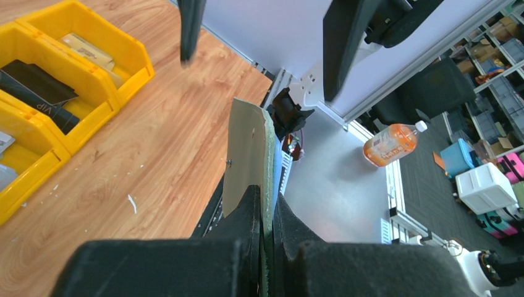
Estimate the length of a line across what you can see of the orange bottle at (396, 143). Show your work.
Actual size ≈ 11.0 cm
Edges: (388, 126), (403, 155)
Size in the image = sqrt((403 - 388)^2 + (155 - 126)^2) = 33 px
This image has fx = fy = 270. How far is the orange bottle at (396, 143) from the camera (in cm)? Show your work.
Distance = focal length * actual size / size in the image = 270 * 11.0 / 33 = 90.0 cm
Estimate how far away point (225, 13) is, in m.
0.831
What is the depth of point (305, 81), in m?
0.544
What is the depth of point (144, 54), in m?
0.519
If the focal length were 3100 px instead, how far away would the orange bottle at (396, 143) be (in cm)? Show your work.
Distance = focal length * actual size / size in the image = 3100 * 11.0 / 33 = 1033.3 cm
